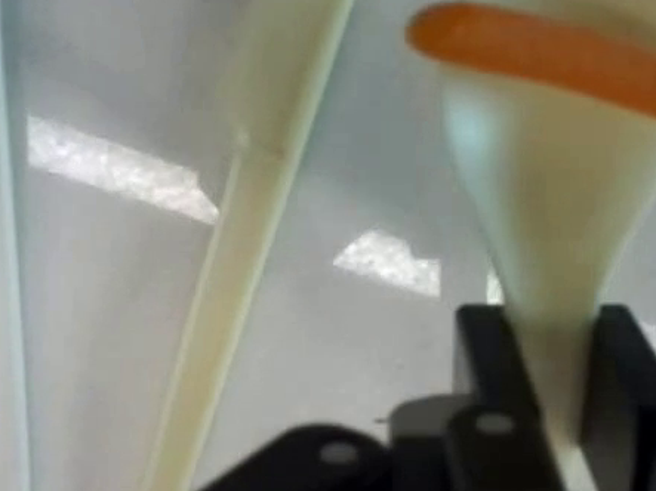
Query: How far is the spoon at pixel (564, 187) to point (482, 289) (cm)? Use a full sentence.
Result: From the spoon at pixel (564, 187) to point (482, 289) it is 5.5 centimeters.
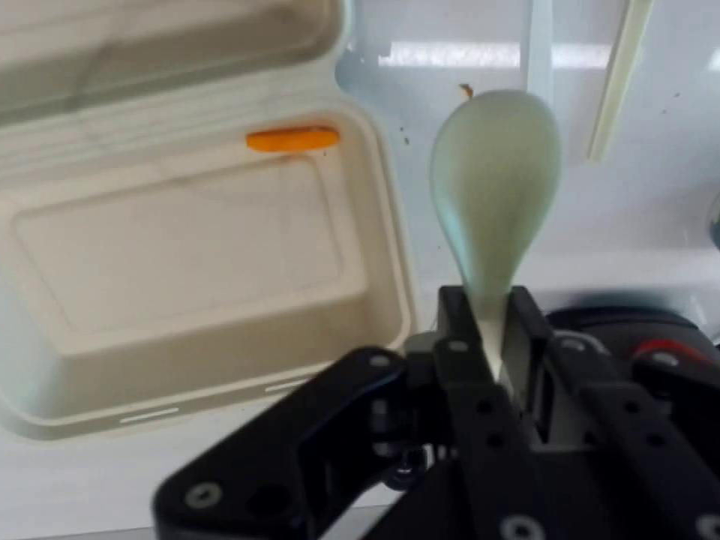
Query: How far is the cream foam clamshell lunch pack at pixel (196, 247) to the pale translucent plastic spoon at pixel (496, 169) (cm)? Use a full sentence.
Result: From the cream foam clamshell lunch pack at pixel (196, 247) to the pale translucent plastic spoon at pixel (496, 169) it is 20.4 centimeters.
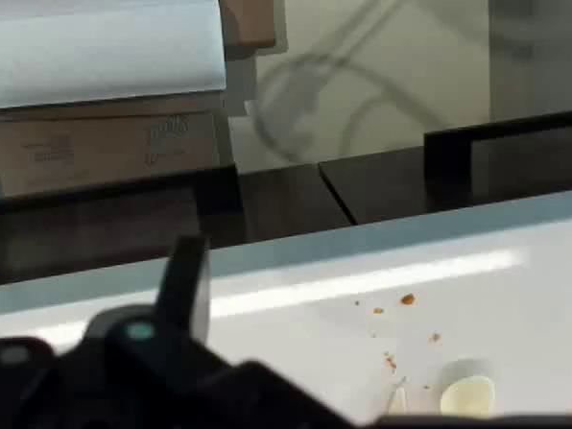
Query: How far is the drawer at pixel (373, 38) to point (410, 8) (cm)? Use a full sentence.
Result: From the drawer at pixel (373, 38) to point (410, 8) it is 6.0 centimeters.
